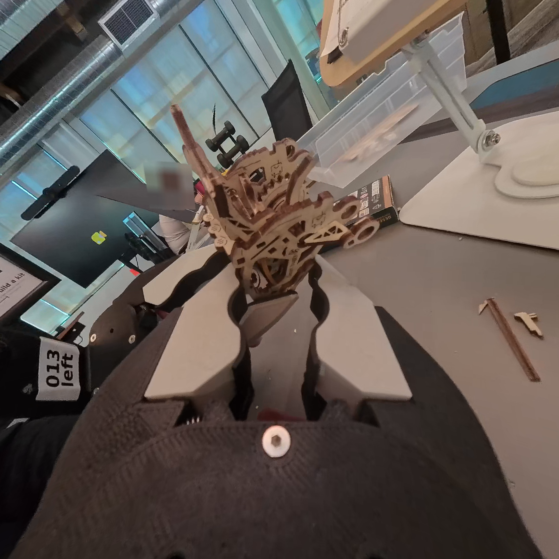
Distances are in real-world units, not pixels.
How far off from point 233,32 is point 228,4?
33.4 cm

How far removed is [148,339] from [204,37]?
579.7 cm

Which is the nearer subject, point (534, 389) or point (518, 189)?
point (534, 389)

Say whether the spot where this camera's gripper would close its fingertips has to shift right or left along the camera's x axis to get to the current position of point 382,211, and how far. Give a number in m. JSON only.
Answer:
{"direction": "right", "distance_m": 0.121}

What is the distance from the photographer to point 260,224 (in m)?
0.092

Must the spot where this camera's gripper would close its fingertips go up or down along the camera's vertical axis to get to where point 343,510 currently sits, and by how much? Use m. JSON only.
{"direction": "down", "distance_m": 0.055}

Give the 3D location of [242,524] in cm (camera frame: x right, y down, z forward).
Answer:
(-0.6, 4.1, 3.9)

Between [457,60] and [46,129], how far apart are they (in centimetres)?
495.6

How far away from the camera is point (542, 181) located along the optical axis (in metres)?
0.183

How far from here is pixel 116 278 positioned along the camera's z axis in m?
4.206

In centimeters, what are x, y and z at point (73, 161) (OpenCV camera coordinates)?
(-333.1, -191.1, 378.7)

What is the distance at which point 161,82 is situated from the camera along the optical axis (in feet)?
13.103

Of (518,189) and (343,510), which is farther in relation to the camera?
(518,189)

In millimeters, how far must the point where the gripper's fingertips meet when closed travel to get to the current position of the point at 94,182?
3915

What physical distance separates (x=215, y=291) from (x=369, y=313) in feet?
0.206

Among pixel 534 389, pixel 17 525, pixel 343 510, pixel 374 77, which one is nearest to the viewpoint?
pixel 343 510

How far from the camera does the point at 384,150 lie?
0.440 metres

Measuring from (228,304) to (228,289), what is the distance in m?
0.010

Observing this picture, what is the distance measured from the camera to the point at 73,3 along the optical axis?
2715mm

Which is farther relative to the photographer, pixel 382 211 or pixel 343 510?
pixel 382 211

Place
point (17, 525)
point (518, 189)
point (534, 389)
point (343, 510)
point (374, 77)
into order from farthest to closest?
1. point (374, 77)
2. point (17, 525)
3. point (518, 189)
4. point (534, 389)
5. point (343, 510)

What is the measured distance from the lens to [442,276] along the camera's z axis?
195 millimetres

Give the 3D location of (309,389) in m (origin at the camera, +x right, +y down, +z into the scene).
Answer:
(0.026, 0.095, 0.202)

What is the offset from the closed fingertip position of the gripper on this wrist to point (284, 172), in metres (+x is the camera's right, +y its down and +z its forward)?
(0.002, -0.034, -0.046)

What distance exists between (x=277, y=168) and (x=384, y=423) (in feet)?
0.335

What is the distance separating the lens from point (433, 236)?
0.758 feet

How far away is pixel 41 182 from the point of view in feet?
12.903
